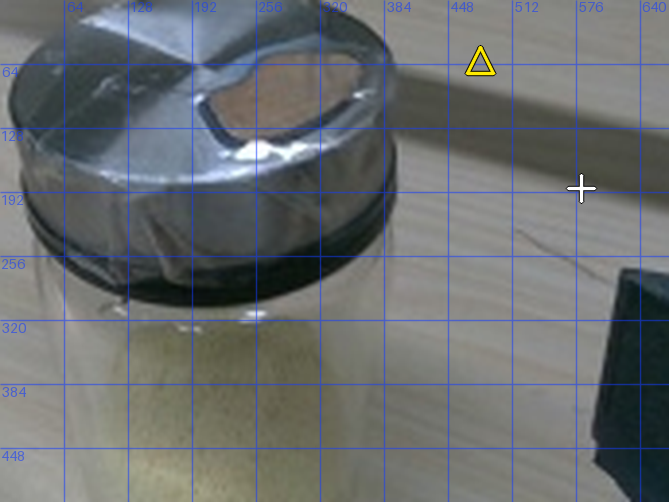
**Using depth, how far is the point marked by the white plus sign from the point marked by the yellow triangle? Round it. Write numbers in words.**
three inches

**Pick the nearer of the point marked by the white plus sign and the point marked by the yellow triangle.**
the point marked by the white plus sign

